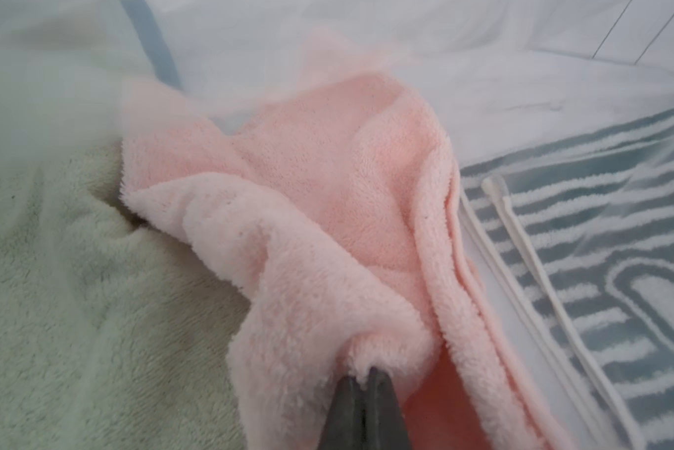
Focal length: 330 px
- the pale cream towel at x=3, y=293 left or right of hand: Left.
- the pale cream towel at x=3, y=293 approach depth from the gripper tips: 62 mm.
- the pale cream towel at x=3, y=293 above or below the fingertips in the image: Above.
